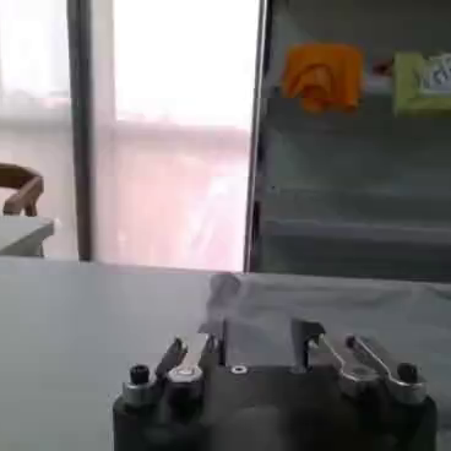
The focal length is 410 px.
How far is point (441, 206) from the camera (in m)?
1.28
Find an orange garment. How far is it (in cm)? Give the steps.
Pixel: (324, 69)
Edge pixels: (283, 78), (360, 78)
Size in the image = 360 - 283 = 77 px
Actual size ≈ 17.8 cm
Distance from the camera = focal length · actual size / size in the image = 410 · 17.8 / 77 = 94.8 cm
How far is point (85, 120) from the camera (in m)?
1.61
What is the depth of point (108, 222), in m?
1.72
